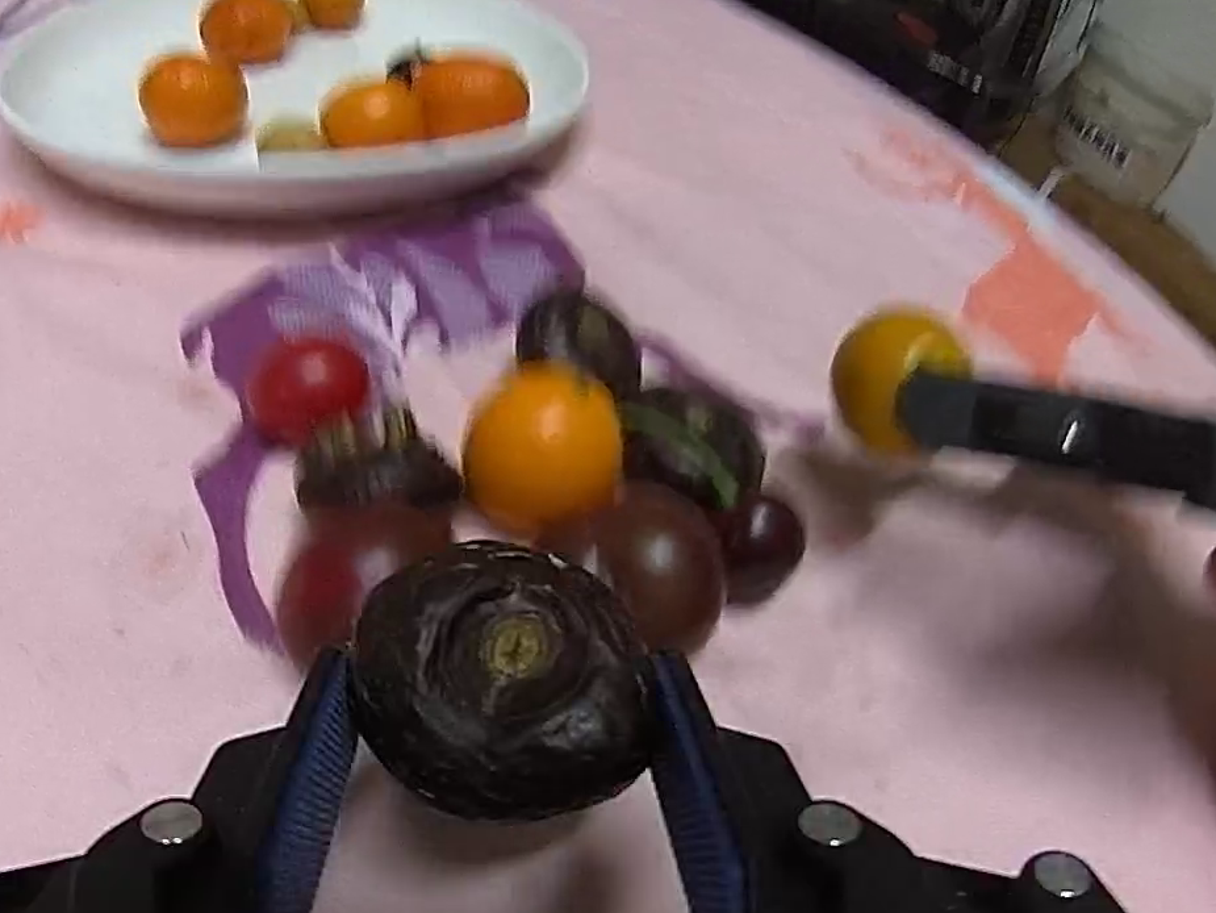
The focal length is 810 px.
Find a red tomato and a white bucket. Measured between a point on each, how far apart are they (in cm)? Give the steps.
Red tomato: at (308, 380), depth ≈ 18.9 cm
White bucket: at (1133, 119), depth ≈ 91.2 cm
Gap in the image plane ≈ 120.5 cm
Depth gap = 91.2 − 18.9 = 72.3 cm
Total distance = √(gap in the image plane² + depth gap²) = √(120.5² + 72.3²) = 140.5 cm
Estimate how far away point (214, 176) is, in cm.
22.3
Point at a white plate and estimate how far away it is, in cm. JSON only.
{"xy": [66, 83], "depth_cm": 29.7}
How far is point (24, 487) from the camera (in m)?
0.181
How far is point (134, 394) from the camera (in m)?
0.206
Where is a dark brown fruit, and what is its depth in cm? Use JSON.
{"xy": [497, 665], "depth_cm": 12.1}
